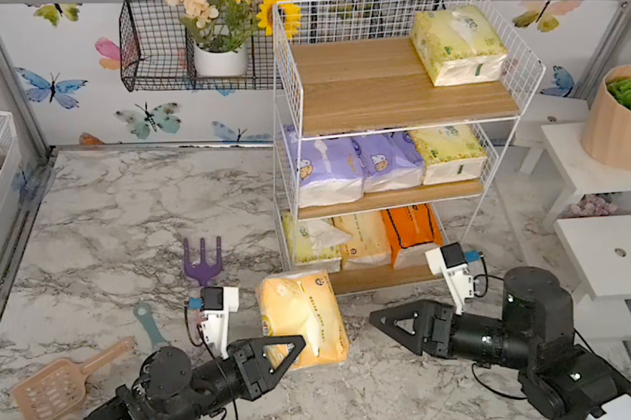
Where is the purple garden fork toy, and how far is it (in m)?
(203, 272), 1.029 m
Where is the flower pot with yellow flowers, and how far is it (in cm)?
(217, 16), 86.7 cm
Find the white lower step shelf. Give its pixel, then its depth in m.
(616, 257), 0.863 m
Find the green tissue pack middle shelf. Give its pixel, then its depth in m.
(458, 154), 0.801 m
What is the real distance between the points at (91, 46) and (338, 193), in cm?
60.5
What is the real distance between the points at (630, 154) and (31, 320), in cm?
104.0
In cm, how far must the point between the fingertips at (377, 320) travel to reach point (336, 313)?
5.8
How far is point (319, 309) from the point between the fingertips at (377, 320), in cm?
8.4
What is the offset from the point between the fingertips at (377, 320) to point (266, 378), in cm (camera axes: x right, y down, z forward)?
-14.8, 5.6, -6.7
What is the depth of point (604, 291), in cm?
81.9
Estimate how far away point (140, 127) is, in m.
1.237
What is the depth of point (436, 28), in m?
0.747
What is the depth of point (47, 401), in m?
0.870
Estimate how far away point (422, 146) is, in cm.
82.2
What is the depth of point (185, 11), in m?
0.854
